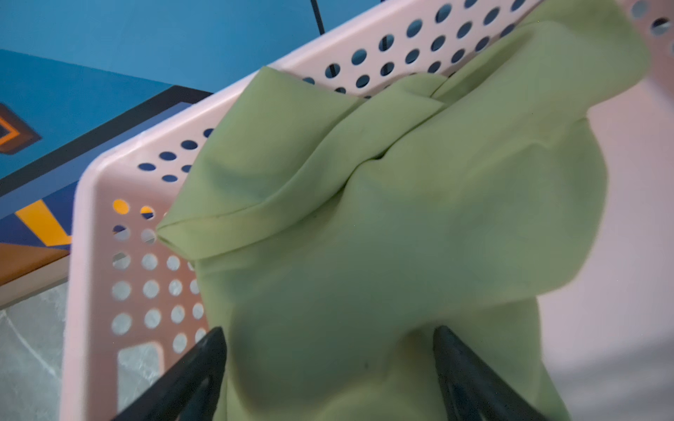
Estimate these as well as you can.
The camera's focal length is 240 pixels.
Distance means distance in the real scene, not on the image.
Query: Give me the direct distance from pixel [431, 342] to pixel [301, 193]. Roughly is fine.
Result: roughly 8 cm
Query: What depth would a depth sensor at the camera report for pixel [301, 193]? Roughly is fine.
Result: Approximately 12 cm.
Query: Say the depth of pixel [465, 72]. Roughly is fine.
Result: That's 13 cm.
